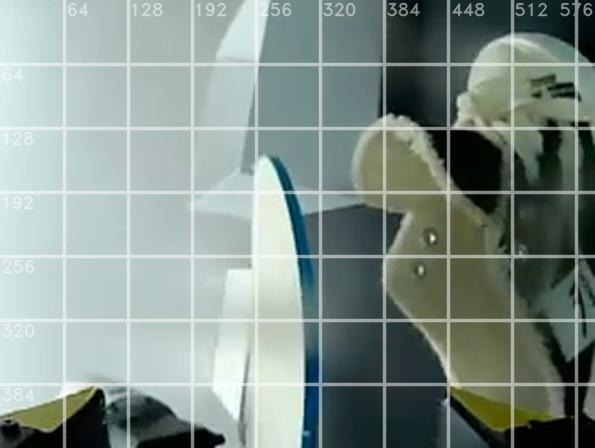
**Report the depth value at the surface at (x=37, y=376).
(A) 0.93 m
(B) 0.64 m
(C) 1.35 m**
(C) 1.35 m

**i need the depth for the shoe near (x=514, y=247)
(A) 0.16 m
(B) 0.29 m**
(A) 0.16 m

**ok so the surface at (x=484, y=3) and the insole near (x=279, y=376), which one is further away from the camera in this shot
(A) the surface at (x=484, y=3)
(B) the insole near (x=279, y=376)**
(A) the surface at (x=484, y=3)

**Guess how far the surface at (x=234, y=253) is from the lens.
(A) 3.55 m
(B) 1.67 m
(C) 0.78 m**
(B) 1.67 m

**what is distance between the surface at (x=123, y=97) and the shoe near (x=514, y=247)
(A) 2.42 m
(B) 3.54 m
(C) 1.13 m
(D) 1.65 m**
(D) 1.65 m

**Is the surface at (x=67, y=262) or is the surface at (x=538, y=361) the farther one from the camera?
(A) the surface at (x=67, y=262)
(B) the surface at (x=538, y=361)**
(A) the surface at (x=67, y=262)

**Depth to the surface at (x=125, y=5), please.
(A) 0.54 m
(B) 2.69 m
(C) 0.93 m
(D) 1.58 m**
(D) 1.58 m

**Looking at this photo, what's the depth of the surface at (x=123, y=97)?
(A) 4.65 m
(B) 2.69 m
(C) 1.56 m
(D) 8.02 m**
(C) 1.56 m

